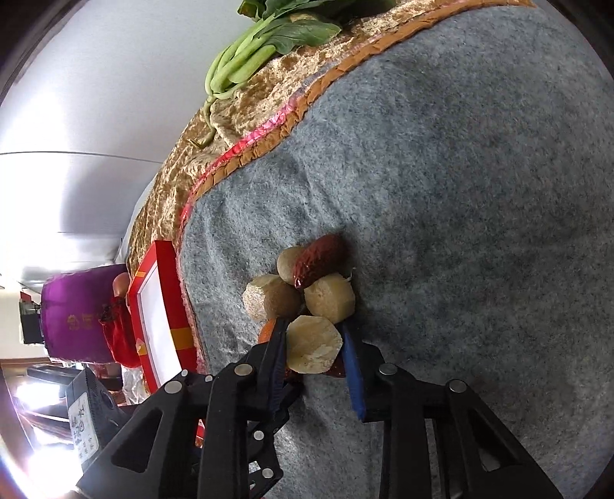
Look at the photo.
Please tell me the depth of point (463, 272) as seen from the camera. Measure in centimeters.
8.5
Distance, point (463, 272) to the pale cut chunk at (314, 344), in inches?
2.9
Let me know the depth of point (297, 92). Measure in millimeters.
121
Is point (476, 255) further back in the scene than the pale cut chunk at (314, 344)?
no
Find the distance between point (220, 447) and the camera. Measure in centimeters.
4.2
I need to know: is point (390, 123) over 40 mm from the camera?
yes
